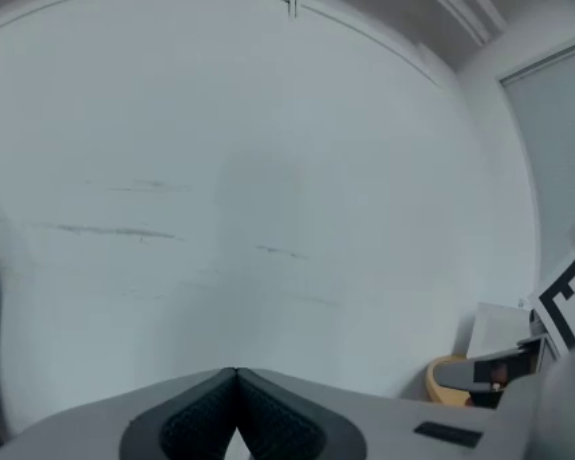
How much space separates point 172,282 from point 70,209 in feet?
0.912

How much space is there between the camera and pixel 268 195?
44.8cm

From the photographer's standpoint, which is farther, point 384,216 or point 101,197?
point 384,216

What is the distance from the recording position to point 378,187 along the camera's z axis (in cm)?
58.5

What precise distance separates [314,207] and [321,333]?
302mm

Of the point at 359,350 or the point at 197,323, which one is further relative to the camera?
the point at 359,350

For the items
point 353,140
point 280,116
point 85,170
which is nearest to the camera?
point 85,170

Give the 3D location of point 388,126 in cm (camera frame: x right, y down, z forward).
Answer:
(33.8, -34.5, 65.1)

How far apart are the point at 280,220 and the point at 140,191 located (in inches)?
11.97

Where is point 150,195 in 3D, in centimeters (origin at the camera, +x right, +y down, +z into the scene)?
(-26.8, -8.1, 35.1)

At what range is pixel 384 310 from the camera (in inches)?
21.53

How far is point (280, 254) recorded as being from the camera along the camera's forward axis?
0.440 meters

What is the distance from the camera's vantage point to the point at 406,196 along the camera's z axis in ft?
2.087

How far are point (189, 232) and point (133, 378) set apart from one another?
0.346 metres

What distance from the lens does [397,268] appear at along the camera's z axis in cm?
58.2

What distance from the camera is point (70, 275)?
0.255 meters

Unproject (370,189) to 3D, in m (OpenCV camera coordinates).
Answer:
(0.230, -0.114, 0.570)

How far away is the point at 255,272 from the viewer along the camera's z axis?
0.412 meters

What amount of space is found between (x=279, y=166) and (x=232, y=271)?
0.846ft

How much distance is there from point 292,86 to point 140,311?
66.7 cm

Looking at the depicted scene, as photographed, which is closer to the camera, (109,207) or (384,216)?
(109,207)

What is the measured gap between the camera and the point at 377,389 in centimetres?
52.4

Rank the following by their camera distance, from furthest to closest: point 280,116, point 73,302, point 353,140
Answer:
point 353,140 → point 280,116 → point 73,302
